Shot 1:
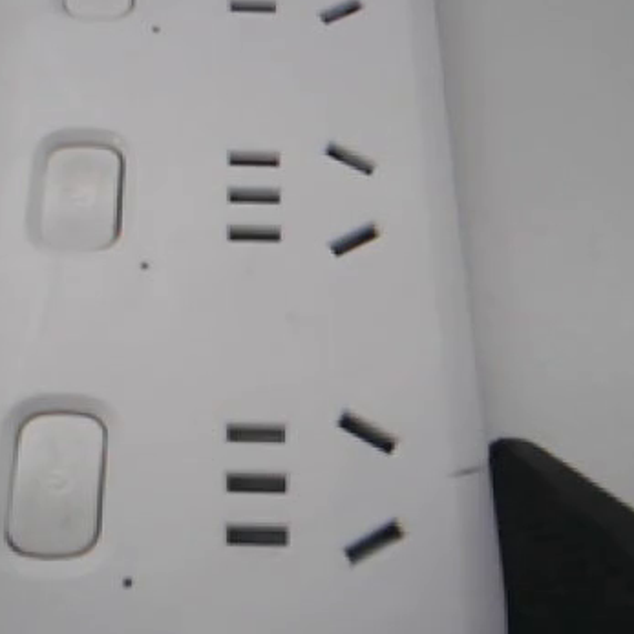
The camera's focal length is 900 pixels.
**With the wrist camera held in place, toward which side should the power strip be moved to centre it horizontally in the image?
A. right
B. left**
A

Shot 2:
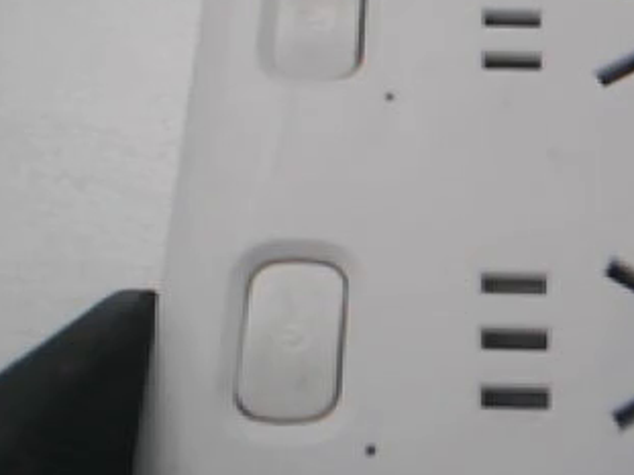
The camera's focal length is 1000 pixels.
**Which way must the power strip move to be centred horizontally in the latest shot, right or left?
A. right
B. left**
B

